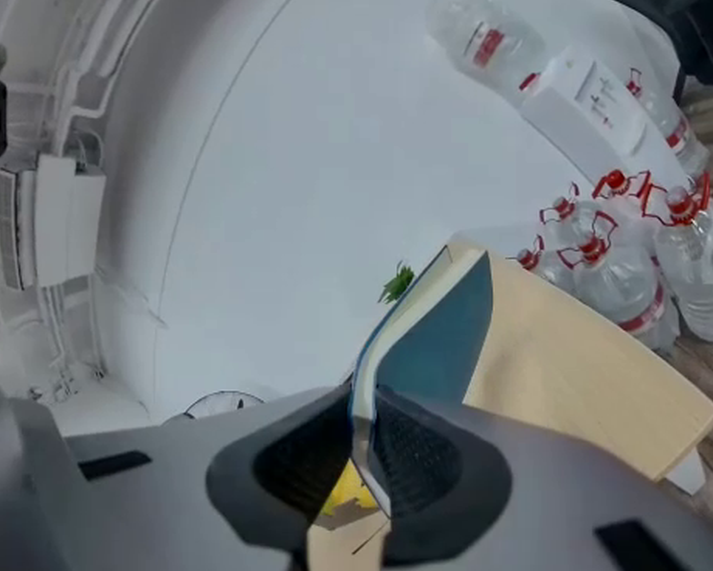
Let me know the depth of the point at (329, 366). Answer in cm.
About 128.9 cm
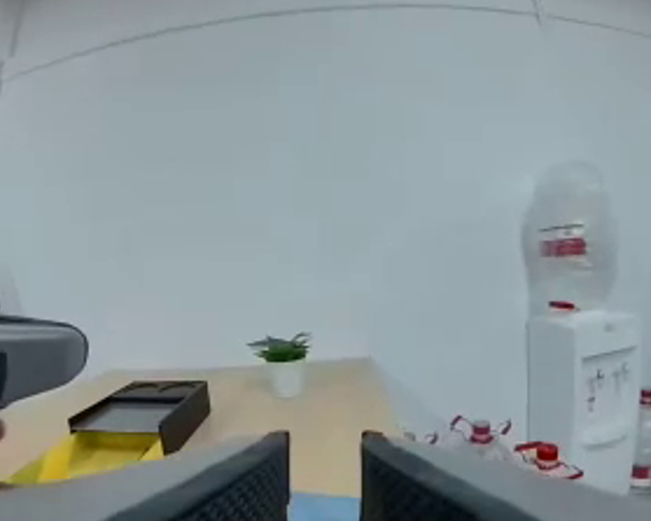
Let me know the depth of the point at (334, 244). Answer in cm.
About 120.1 cm
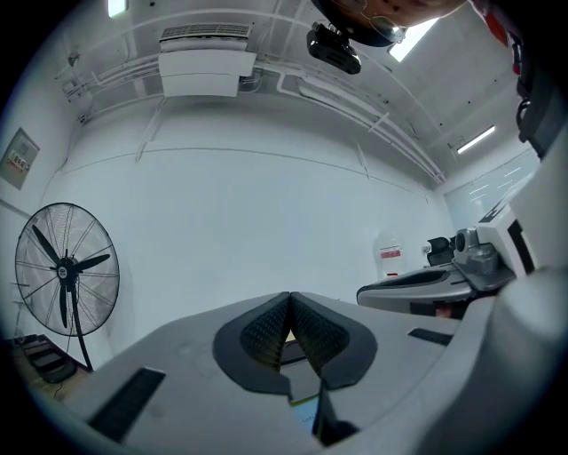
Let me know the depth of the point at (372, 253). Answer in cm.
About 120.0 cm
